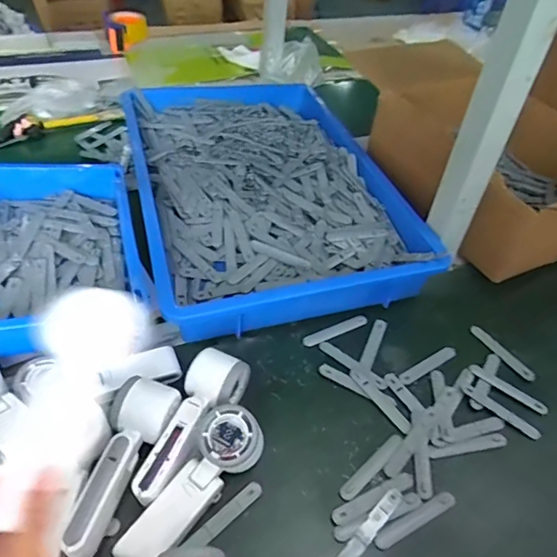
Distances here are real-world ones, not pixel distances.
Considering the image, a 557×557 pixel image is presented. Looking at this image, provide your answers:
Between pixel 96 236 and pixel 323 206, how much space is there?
335mm

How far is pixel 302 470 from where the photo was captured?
0.488 m

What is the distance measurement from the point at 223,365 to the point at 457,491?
0.279 m

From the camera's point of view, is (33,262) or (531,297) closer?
(33,262)

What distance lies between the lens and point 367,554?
0.438 metres

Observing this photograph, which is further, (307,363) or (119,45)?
(119,45)

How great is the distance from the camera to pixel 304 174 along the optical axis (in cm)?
77.8

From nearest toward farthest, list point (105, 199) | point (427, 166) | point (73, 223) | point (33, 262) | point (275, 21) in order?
1. point (33, 262)
2. point (73, 223)
3. point (105, 199)
4. point (427, 166)
5. point (275, 21)

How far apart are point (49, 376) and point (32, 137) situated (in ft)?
1.983

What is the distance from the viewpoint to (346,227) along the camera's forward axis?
2.285ft

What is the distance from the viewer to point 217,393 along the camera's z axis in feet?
1.649

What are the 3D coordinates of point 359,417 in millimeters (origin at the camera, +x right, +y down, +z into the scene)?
(93, 159, 541)

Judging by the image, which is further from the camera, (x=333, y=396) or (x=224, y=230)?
(x=224, y=230)

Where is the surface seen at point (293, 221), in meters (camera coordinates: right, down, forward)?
(0.023, -0.086, 0.710)

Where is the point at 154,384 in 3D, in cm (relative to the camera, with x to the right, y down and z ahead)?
(-13.0, 11.1, 49.1)

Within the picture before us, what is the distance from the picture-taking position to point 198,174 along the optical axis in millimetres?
748

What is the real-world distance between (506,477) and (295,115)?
700 mm

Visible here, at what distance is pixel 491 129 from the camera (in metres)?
0.518

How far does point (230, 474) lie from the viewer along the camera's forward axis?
0.476 meters

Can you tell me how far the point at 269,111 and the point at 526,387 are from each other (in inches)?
24.77

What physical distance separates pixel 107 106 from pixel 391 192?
25.49 inches

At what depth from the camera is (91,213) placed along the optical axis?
0.660 metres

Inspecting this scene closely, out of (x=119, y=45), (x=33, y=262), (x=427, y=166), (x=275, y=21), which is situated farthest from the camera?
(x=119, y=45)
